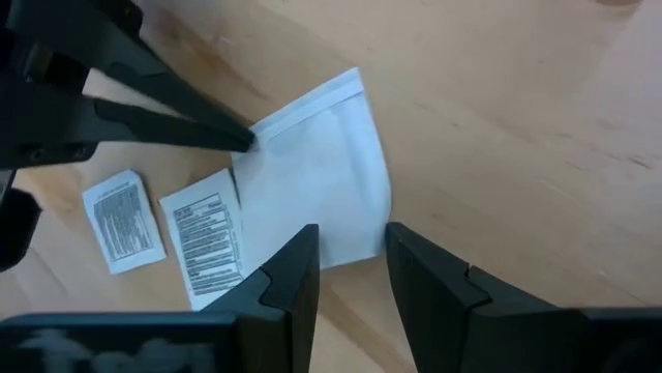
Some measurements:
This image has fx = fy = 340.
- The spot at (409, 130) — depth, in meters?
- 0.095 m
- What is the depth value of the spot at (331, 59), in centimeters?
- 10.4 cm
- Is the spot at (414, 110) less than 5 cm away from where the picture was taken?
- no
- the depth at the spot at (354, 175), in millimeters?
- 105 mm
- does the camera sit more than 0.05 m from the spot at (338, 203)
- yes
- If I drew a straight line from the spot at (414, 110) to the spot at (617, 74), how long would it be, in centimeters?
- 4.4 cm
